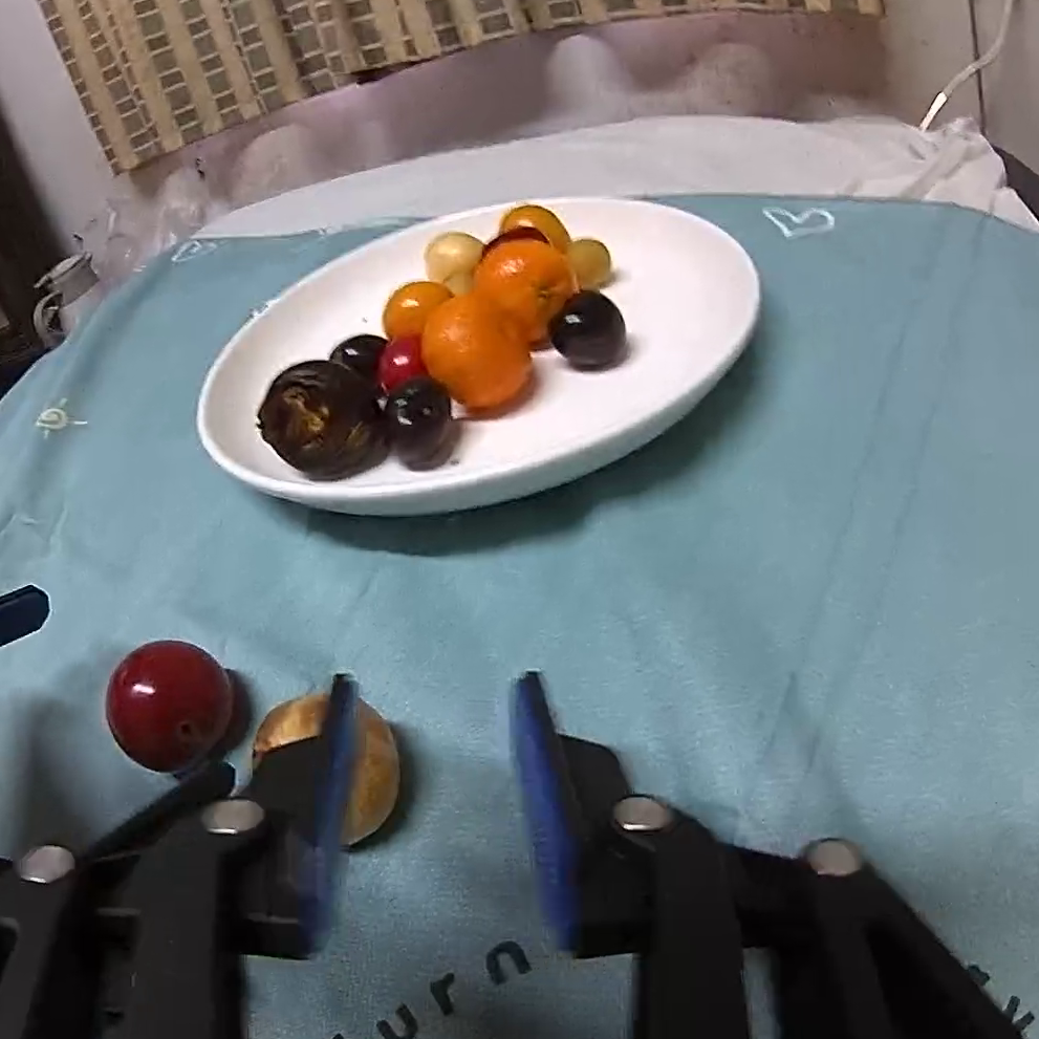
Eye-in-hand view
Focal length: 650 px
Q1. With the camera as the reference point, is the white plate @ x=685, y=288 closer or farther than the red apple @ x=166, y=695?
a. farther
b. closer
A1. a

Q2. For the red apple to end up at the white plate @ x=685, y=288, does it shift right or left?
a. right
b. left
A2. a

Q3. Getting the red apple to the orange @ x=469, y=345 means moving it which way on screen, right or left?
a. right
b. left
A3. a

